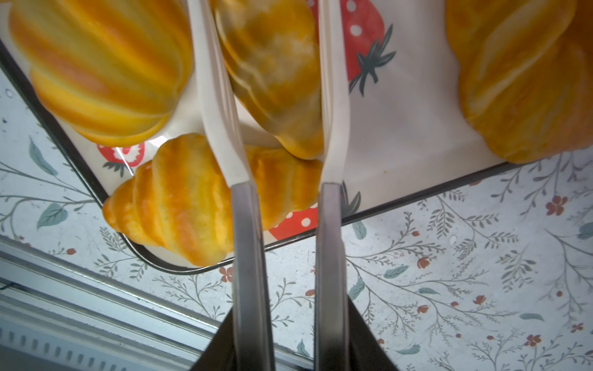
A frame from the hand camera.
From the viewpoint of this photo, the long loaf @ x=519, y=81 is 108 mm away.
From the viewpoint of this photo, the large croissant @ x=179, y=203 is 110 mm away.
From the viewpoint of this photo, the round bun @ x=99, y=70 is 93 mm away.
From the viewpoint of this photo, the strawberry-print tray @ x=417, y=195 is 153 mm away.
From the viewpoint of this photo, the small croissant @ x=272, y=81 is 104 mm away.
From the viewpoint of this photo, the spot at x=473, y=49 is 117 mm away.
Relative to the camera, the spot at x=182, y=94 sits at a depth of 137 mm.
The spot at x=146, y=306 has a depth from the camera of 202 mm.
